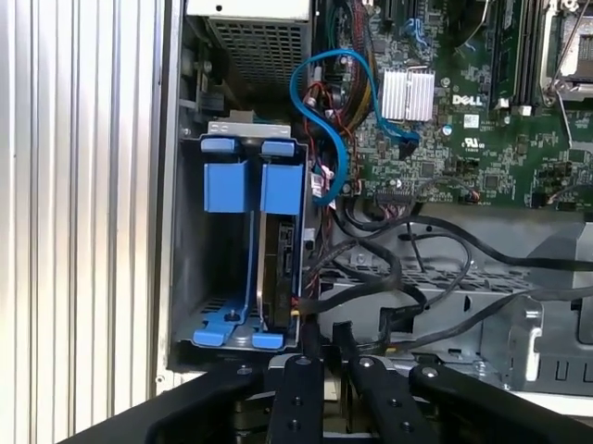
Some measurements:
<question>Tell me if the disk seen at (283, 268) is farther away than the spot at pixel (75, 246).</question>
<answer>no</answer>
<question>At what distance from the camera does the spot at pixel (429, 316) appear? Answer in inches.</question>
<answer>The spot at pixel (429, 316) sits 10.1 in from the camera.</answer>
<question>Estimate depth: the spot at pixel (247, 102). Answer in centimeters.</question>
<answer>In camera coordinates, the spot at pixel (247, 102) has a depth of 30.7 cm.</answer>
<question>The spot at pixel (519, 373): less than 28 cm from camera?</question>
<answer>yes</answer>
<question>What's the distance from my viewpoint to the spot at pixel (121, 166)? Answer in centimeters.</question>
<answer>In camera coordinates, the spot at pixel (121, 166) has a depth of 35.2 cm.</answer>
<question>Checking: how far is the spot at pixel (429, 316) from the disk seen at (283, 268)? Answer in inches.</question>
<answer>The direct distance between the spot at pixel (429, 316) and the disk seen at (283, 268) works out to 4.7 in.</answer>
